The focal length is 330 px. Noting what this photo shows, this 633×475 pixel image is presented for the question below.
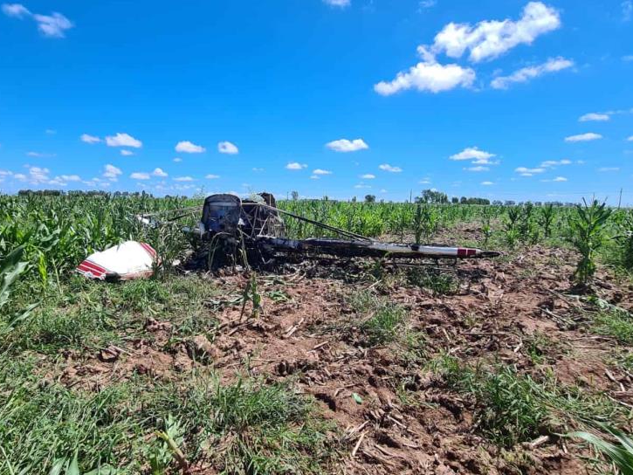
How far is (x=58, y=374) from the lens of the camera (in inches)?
108

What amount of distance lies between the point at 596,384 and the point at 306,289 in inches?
150

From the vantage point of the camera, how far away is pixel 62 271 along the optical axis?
566 cm

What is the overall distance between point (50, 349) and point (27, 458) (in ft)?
5.77

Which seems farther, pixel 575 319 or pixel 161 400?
pixel 575 319

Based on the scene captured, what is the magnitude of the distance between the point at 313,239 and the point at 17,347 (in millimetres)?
4887

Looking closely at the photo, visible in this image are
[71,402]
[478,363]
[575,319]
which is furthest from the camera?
[575,319]

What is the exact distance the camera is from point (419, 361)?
3.56 meters

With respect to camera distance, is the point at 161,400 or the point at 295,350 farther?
the point at 295,350

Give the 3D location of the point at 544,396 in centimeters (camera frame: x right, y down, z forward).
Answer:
(186, 132, 297)

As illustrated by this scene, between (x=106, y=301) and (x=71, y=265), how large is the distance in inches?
89.1

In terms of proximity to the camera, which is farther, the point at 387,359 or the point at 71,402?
the point at 387,359

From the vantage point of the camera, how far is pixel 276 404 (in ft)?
8.23

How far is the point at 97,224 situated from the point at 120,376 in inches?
198

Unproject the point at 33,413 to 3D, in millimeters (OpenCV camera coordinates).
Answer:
(-1961, 1219, 2102)

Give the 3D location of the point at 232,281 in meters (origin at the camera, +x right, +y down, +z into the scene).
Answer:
(-1.60, 0.83, 6.10)

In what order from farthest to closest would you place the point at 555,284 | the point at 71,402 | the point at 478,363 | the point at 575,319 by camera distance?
the point at 555,284
the point at 575,319
the point at 478,363
the point at 71,402

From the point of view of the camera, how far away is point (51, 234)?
496 centimetres

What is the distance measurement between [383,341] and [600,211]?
5495 mm

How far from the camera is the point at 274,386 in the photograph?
111 inches

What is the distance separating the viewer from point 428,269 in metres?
7.05

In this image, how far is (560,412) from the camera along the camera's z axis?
2.78m

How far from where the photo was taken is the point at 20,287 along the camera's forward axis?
4328 mm
